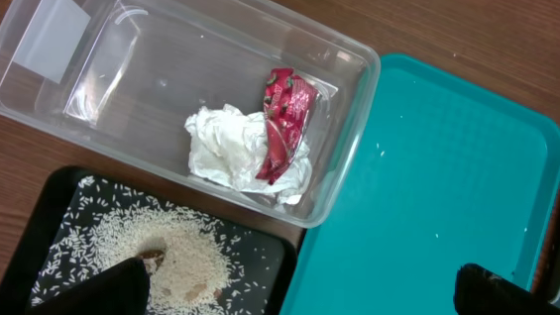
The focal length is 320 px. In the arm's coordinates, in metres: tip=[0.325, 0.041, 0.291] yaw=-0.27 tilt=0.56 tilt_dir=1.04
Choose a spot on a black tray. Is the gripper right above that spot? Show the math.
Black tray: at (264, 250)
Spot straight below the gripper: (264, 214)
Error right in the picture: about 0.003 m
Error up in the picture: about -0.047 m
Picture right, in the arm's axes = (cos(yaw), sin(yaw)) = (cos(-0.27), sin(-0.27)) = (0.964, -0.267)
Picture up, in the arm's axes = (-sin(yaw), cos(yaw)) = (0.267, 0.964)
Move = error right * picture right + error up * picture up = 0.003 * (0.964, -0.267) + (-0.047) * (0.267, 0.964) = (-0.010, -0.046) m
Goal = tip + move = (0.325, 0.041) + (-0.010, -0.046) = (0.315, -0.005) m
Length of the move = sqrt((-0.010)^2 + (-0.046)^2) = 0.047 m
Lined up (within 0.02 m)? 0.047 >= 0.02, so no
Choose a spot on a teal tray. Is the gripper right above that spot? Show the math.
Teal tray: at (444, 204)
Spot straight below the gripper: (264, 214)
Error right in the picture: about 0.235 m
Error up in the picture: about 0.008 m
Picture right, in the arm's axes = (cos(yaw), sin(yaw)) = (cos(-0.27), sin(-0.27)) = (0.964, -0.267)
Picture up, in the arm's axes = (-sin(yaw), cos(yaw)) = (0.267, 0.964)
Move = error right * picture right + error up * picture up = 0.235 * (0.964, -0.267) + 0.008 * (0.267, 0.964) = (0.229, -0.055) m
Goal = tip + move = (0.325, 0.041) + (0.229, -0.055) = (0.554, -0.014) m
Length of the move = sqrt(0.229^2 + (-0.055)^2) = 0.236 m
Lined up (within 0.02 m)? 0.236 >= 0.02, so no
